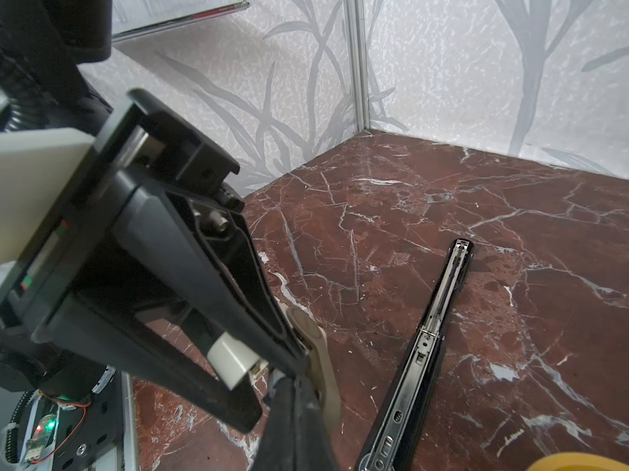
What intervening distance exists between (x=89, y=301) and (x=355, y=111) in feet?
2.705

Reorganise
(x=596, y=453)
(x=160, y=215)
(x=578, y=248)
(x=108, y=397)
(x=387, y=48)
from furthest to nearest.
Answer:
(x=387, y=48)
(x=578, y=248)
(x=108, y=397)
(x=596, y=453)
(x=160, y=215)

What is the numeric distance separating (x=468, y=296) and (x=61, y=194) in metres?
0.375

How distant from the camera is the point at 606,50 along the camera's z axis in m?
0.415

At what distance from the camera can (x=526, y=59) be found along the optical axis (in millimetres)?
482

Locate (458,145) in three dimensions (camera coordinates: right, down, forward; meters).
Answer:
(0.301, -0.178, 0.596)

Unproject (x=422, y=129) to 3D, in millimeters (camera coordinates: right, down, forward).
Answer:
(264, -247, 692)

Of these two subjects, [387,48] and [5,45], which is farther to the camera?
[387,48]

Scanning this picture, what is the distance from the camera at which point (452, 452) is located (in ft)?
0.753

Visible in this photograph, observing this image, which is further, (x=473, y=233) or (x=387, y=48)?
(x=387, y=48)

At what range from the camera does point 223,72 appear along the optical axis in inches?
22.15

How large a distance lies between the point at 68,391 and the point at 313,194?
1.563ft

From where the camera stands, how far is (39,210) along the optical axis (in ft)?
0.267

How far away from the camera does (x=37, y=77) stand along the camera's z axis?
4.04 inches

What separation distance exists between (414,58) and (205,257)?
70.6cm

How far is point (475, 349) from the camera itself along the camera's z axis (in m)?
0.287

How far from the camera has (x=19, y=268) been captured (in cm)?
8.6

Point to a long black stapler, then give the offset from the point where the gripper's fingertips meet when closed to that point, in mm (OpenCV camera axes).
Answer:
(425, 346), offset (116, 51, 177)
